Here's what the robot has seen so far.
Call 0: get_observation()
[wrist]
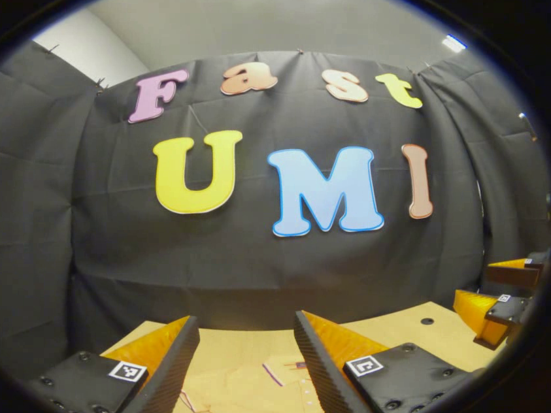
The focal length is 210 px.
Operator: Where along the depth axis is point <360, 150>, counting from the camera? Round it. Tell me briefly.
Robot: About 0.50 metres.
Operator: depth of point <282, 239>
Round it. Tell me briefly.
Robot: Roughly 0.46 metres.
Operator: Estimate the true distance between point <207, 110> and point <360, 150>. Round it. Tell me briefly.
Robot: They're about 0.42 metres apart.
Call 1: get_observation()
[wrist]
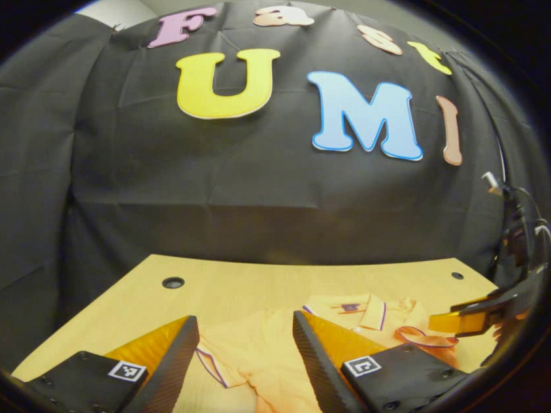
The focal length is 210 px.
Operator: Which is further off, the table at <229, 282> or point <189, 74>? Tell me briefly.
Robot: Point <189, 74> is further away.
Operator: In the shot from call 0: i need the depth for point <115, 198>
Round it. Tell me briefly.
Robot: Depth: 0.44 metres.
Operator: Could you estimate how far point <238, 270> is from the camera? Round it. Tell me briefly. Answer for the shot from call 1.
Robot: Looks like 0.39 metres.
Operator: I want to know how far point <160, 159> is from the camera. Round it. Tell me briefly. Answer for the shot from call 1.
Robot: Point <160, 159> sits about 0.44 metres away.
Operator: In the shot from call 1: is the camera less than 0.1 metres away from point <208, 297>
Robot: No
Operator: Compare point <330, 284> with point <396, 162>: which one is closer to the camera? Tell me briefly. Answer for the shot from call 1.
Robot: Point <330, 284> is closer.
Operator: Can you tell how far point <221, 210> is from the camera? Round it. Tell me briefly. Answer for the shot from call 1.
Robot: It's about 0.46 metres away.
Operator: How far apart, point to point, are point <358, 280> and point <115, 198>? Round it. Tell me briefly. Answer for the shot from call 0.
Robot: About 0.68 metres, straight-line.
